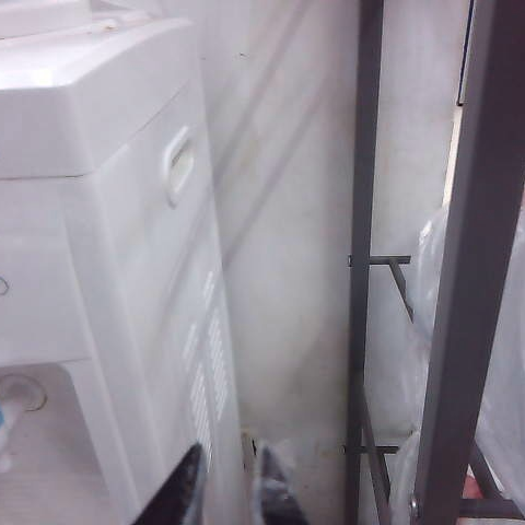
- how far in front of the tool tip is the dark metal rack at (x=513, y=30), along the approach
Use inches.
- Moving straight along its axis, the tool tip reaches the level of the dark metal rack at (x=513, y=30) after 5.7 in.
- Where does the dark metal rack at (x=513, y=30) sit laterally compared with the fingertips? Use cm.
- Taken left-right from the claw, the dark metal rack at (x=513, y=30) is located 9.6 cm to the right.
